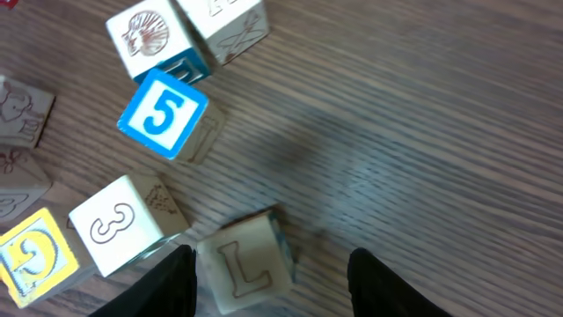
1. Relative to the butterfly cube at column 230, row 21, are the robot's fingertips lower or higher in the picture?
lower
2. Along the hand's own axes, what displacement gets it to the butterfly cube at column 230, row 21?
left by 2.1cm, up by 7.3cm, forward by 6.3cm
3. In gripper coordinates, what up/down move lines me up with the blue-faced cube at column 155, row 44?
up by 6.5cm
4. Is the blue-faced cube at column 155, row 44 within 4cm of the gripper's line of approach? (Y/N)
N
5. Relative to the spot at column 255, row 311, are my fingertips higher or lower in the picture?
higher
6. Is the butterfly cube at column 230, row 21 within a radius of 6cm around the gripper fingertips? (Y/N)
N
